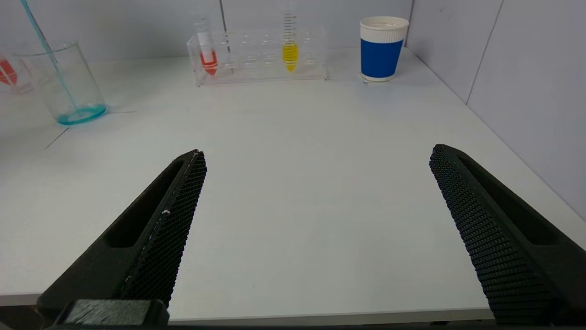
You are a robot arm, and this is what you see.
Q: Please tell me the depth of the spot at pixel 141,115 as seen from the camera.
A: Somewhere near 460 millimetres.
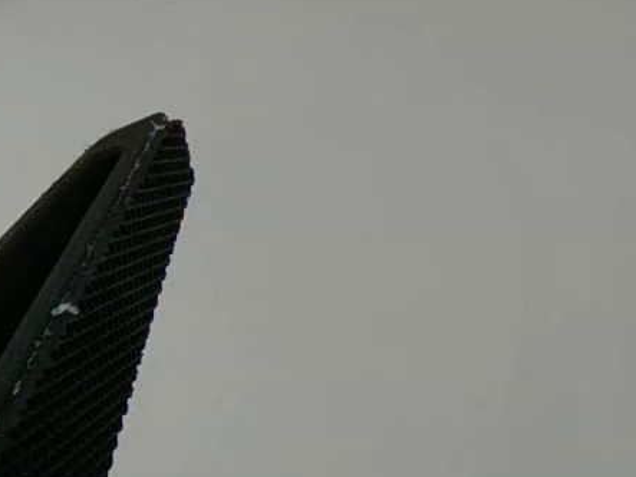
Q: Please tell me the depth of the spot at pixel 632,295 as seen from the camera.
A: Somewhere near 283 millimetres.
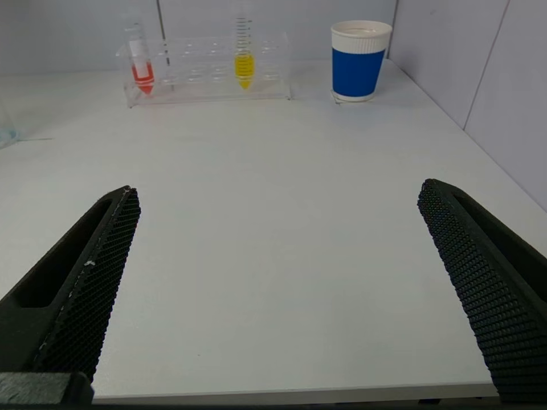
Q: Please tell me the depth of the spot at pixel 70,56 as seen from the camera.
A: Somewhere near 642 millimetres.
